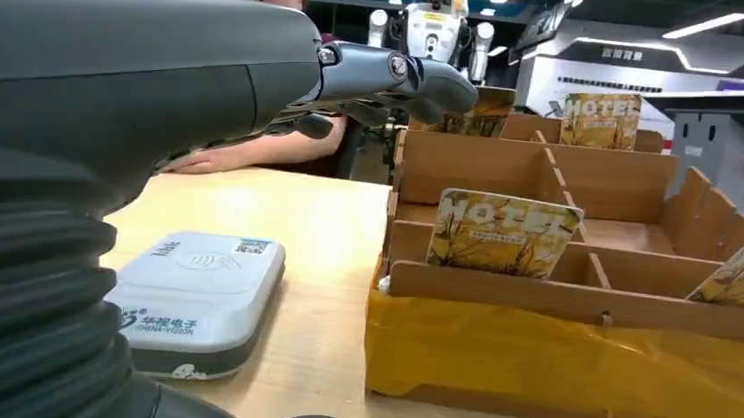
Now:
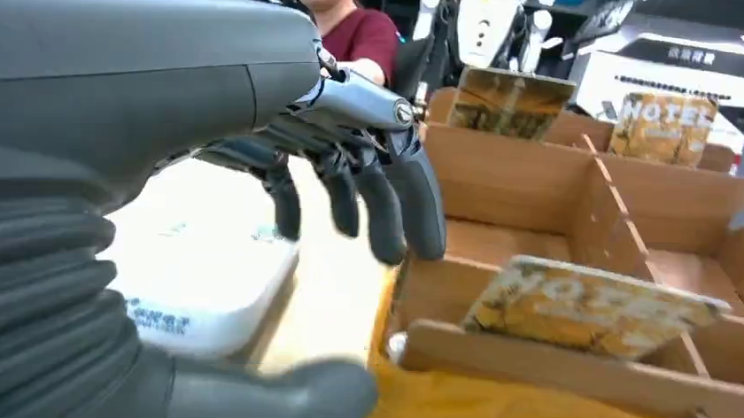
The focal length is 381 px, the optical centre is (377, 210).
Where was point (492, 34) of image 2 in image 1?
[440, 47]
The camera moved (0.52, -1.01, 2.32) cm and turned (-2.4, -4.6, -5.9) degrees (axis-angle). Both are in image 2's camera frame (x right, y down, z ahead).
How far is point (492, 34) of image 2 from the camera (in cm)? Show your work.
In image 1: (440, 47)
Lens distortion: small
With the camera's turn undone = (440, 47) rotated by (2.4, 4.6, 5.9) degrees = (491, 34)
Parallax in x = 491 - 492 = -1 px, too small to triangulate
Depth ~ 166.2 cm
